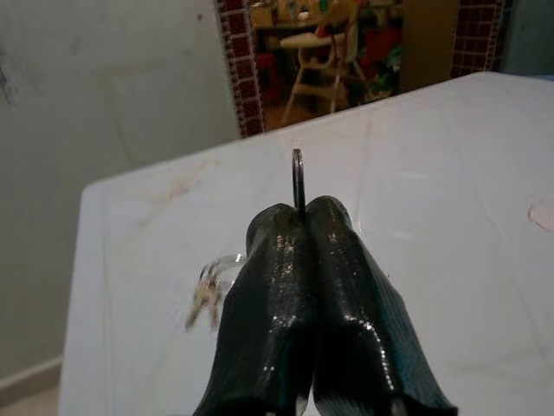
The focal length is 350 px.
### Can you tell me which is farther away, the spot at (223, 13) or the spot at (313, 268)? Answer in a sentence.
That would be the spot at (223, 13).

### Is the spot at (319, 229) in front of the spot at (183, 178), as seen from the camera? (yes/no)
Yes.

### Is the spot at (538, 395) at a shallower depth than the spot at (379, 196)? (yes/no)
Yes.

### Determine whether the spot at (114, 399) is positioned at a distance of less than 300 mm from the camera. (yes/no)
Yes.

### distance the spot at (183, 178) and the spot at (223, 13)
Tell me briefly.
approx 538 mm

